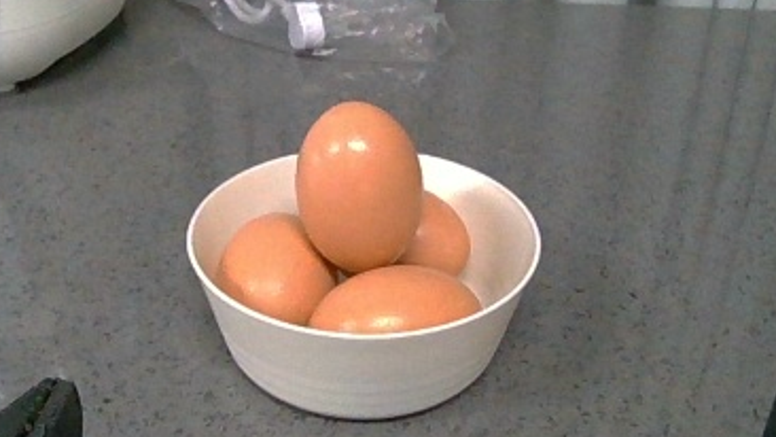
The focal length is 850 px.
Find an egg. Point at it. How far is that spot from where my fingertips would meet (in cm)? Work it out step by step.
Where the fingertips would meet: at (407, 408), depth ≈ 10.0 cm
Egg: at (361, 181), depth ≈ 26.8 cm
Forward = object depth - fingertip depth = 26.8 - 10.0 = 16.8 cm
Right of the fingertips ≈ -0.1 cm
Down from the fingertips ≈ -3.4 cm
Distance = √(forward² + right² + down²) = √(16.8² + (-0.1)² + (-3.4)²) = 17.1 cm
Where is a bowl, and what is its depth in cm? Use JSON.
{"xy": [342, 376], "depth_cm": 25.2}
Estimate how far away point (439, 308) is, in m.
0.257
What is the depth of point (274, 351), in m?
0.256
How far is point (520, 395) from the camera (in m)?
0.282
